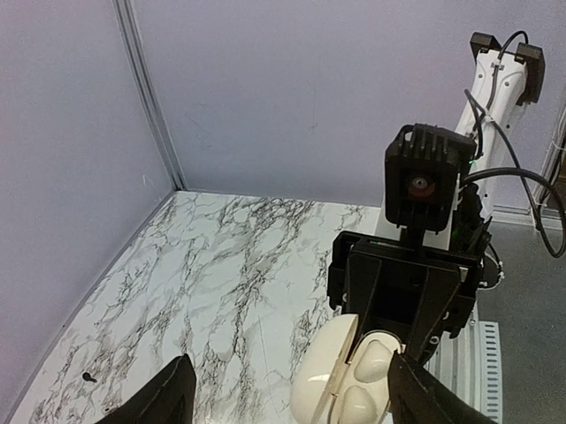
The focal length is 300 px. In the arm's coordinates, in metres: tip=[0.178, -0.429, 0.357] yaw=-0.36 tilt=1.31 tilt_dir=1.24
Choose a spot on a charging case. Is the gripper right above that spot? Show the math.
Charging case: at (334, 390)
Spot straight below the gripper: (295, 386)
Gap right in the image ≈ 0.016 m
Gap up in the image ≈ 0.001 m
Image right, in the arm's axes = (cos(yaw), sin(yaw)) = (cos(-0.36), sin(-0.36)) = (0.936, -0.352)
Image up, in the arm's axes = (-sin(yaw), cos(yaw)) = (0.352, 0.936)
Move = gap right · image right + gap up · image up = 0.016 · (0.936, -0.352) + 0.001 · (0.352, 0.936) = (0.015, -0.005) m
New position = tip + move = (0.178, -0.429) + (0.015, -0.005) = (0.193, -0.434) m
Length of the move = √(0.015² + (-0.005)²) = 0.016 m
Lined up (within 0.02 m)? 0.016 < 0.02, so yes
